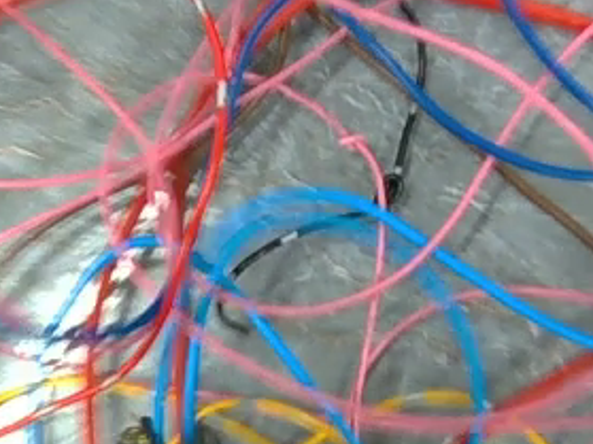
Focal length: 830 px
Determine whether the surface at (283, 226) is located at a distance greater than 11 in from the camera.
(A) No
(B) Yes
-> A
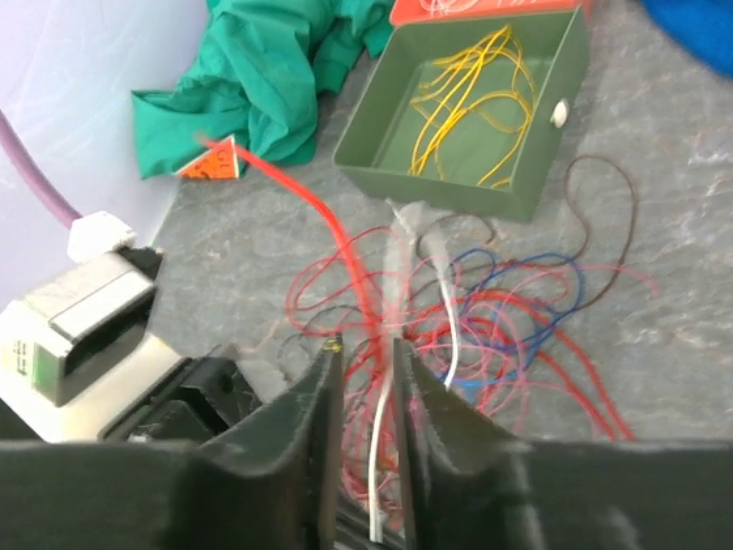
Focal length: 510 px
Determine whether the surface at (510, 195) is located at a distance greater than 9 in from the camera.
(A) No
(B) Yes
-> B
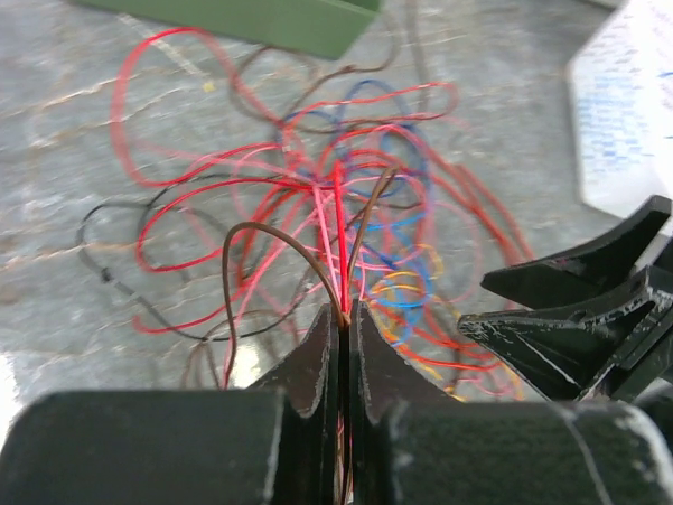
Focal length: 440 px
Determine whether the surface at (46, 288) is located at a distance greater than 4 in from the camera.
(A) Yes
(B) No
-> A
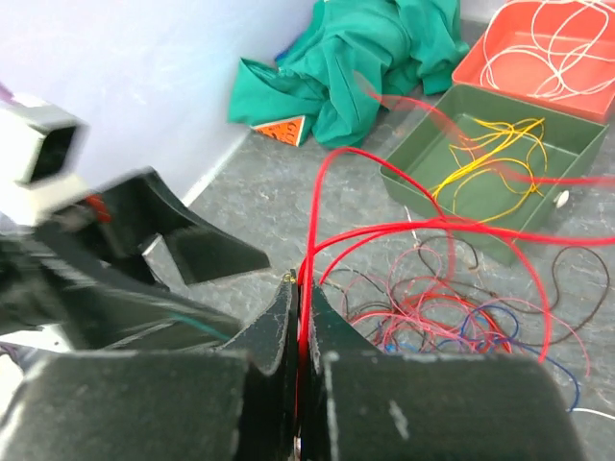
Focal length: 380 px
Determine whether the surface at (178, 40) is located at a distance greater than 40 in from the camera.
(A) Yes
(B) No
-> B
